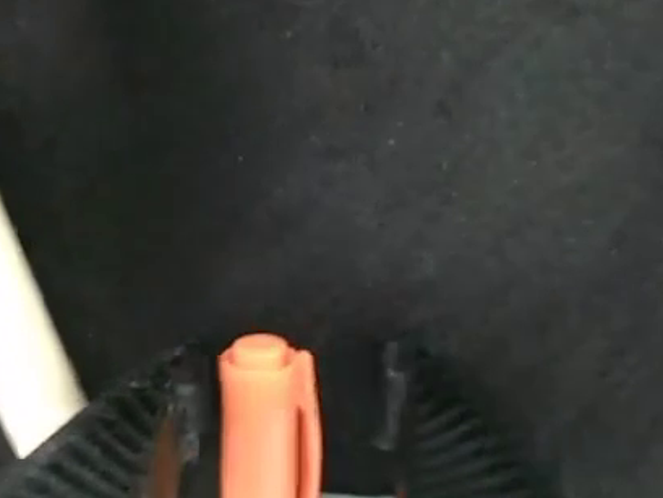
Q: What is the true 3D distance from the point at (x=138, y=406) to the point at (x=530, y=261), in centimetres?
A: It's about 6.3 centimetres.
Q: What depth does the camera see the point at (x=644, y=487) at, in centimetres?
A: 12.6 centimetres or so.
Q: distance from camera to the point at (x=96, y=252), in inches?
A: Close to 4.3 inches.
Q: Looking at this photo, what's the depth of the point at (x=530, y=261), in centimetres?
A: Looks like 11.3 centimetres.
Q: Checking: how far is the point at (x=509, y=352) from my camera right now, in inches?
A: Maybe 4.6 inches.
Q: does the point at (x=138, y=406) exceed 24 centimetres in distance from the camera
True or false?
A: False.
